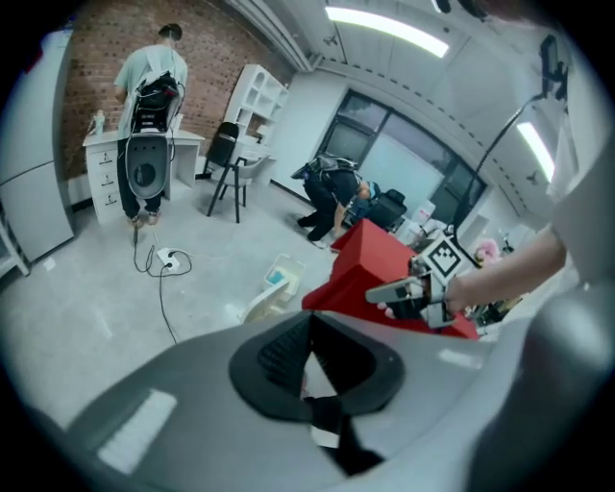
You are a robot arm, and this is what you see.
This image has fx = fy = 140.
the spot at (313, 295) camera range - 0.498m
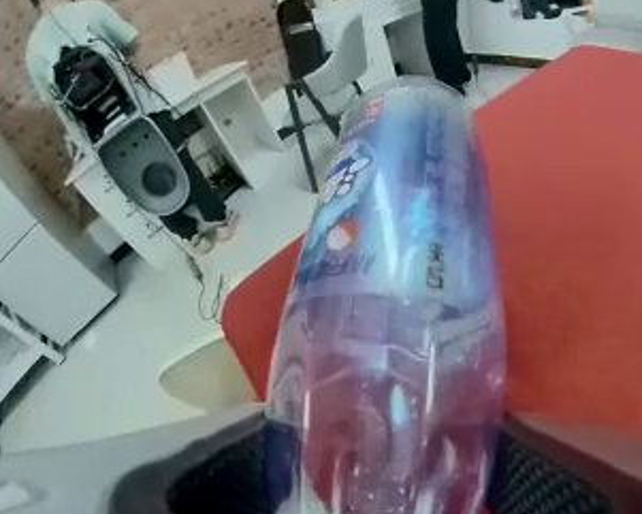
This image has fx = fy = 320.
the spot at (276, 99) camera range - 2.490m
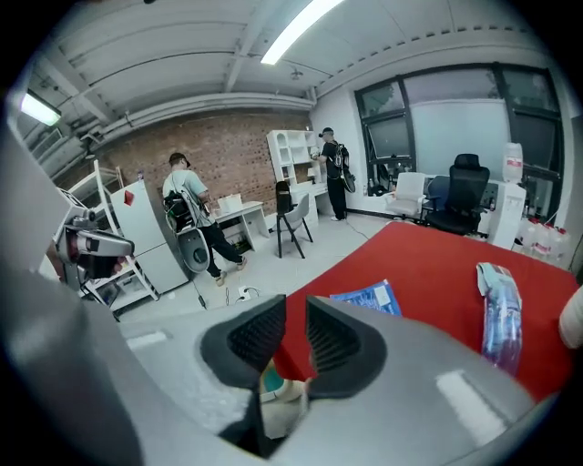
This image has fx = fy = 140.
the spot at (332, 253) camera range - 1.734m
